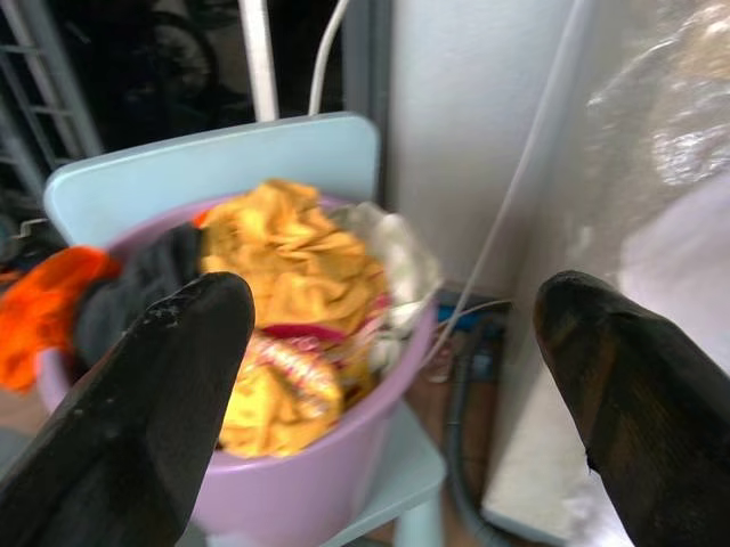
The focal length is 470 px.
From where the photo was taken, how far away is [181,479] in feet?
0.224

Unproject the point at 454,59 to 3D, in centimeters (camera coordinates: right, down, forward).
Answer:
(14.8, -37.8, 81.4)

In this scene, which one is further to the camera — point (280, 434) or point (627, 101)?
point (627, 101)

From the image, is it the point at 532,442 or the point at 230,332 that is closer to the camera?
the point at 230,332

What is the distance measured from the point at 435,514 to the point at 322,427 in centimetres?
48.1

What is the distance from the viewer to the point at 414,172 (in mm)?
956

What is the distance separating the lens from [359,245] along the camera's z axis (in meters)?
0.375

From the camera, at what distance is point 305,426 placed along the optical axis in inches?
10.89

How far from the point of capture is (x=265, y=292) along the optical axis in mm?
322

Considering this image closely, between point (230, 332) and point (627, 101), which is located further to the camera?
point (627, 101)

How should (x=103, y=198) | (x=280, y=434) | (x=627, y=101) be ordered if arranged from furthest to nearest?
(x=103, y=198)
(x=627, y=101)
(x=280, y=434)

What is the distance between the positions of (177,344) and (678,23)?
0.334m

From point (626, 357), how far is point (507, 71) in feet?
2.771

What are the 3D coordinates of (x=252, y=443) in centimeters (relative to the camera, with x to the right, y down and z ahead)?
(-6.9, 9.9, 26.7)

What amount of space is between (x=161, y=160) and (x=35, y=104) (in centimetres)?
83.8

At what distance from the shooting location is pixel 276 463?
27.4 centimetres

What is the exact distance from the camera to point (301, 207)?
1.217 ft

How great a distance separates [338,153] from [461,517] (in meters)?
0.637

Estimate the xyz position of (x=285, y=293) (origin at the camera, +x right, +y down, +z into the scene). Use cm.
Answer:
(-6.0, 1.5, 32.5)

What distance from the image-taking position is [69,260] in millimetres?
392

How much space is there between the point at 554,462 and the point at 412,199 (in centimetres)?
59.2

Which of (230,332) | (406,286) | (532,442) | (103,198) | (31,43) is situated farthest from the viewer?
(31,43)

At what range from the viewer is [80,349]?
1.106 ft
